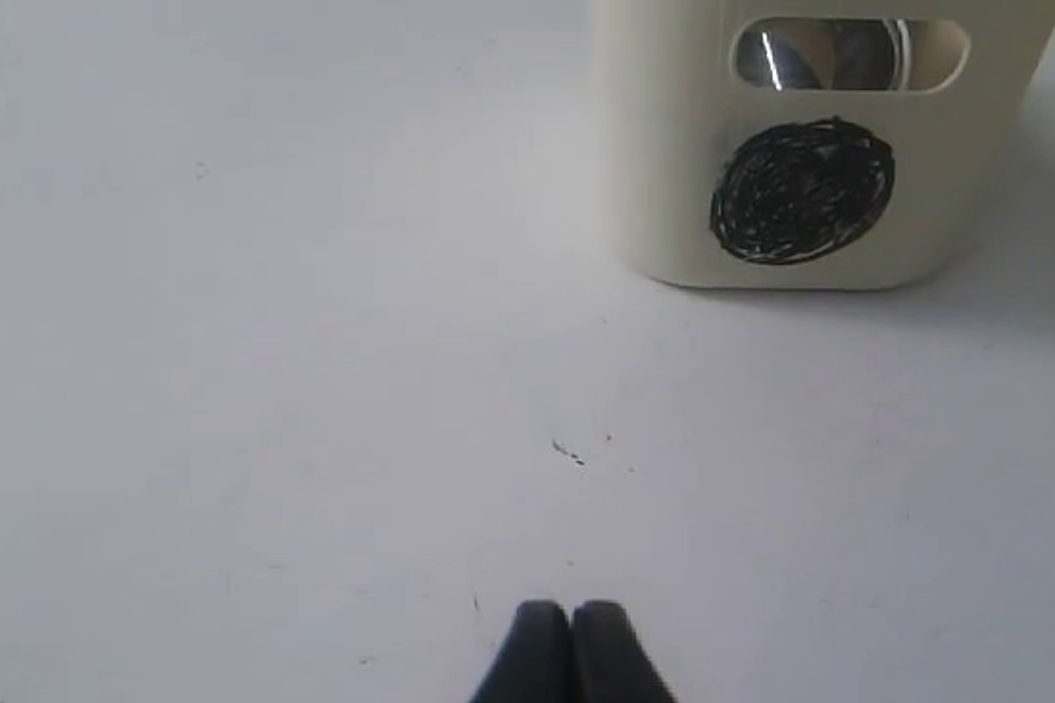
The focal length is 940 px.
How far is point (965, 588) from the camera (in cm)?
28.4
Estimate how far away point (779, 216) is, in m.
0.35
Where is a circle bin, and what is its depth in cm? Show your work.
Position in the image: (977, 169)
Endpoints: (613, 145), (1000, 145)
Apparent size = 1000 - 613 = 387 px
Physical size ≈ 13.9 cm
Depth = focal length * physical size / apparent size = 940 * 13.9 / 387 = 33.8 cm
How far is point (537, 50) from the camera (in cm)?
58.9
